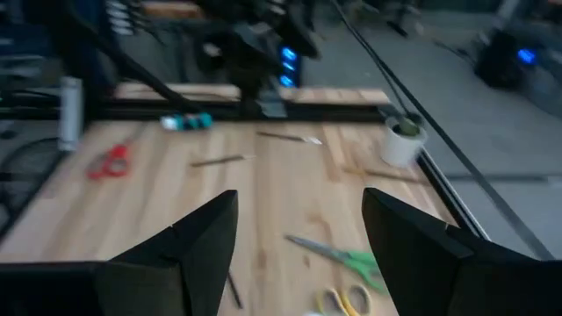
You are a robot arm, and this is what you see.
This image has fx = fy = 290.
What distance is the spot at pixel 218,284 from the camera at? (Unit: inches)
3.2 in
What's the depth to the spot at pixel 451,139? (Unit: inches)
86.7 in
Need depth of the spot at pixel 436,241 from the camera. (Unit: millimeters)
66 mm
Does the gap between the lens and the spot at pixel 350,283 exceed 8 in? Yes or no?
yes
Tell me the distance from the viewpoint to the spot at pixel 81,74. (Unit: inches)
23.3 in
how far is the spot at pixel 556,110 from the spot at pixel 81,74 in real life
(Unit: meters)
3.665 m
